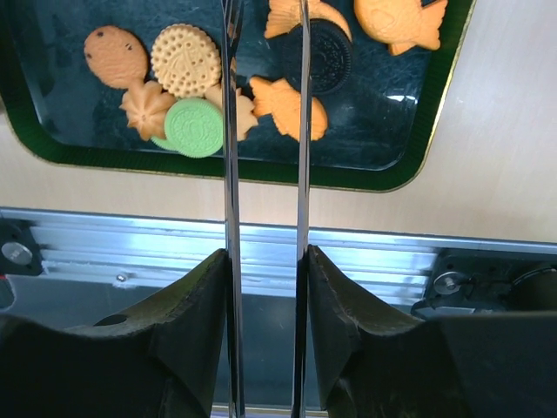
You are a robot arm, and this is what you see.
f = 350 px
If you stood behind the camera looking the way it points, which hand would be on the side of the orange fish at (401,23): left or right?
right

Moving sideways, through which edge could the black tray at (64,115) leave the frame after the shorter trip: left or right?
left

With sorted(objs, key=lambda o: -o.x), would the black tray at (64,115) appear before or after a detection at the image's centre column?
after

